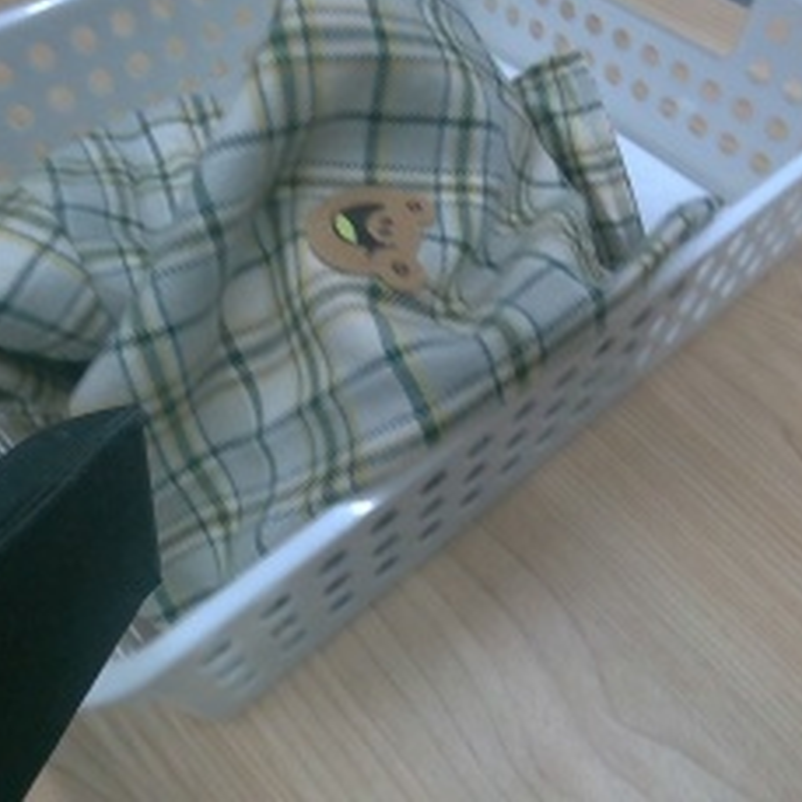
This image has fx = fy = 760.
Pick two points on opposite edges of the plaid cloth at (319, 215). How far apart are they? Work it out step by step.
Physical size ≈ 18.4 cm
Opposite edges: (29, 408), (566, 53)
Apparent size = sqrt((566 - 29)^2 + (408 - 53)^2) = 644 px
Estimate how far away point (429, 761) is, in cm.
19.4
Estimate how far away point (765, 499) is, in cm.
23.5
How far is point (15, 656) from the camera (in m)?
0.064
